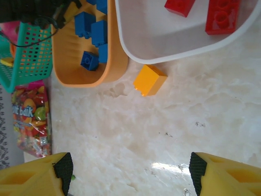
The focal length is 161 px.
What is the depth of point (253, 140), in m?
0.199
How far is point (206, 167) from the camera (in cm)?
7.6
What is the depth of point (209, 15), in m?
0.196
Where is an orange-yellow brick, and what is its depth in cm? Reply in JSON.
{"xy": [150, 80], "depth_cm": 24.2}
